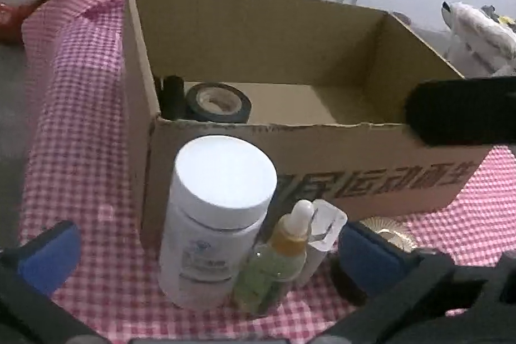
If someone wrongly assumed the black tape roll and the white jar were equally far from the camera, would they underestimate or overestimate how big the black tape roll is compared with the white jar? underestimate
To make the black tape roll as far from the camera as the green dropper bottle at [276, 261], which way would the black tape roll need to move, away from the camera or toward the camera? toward the camera
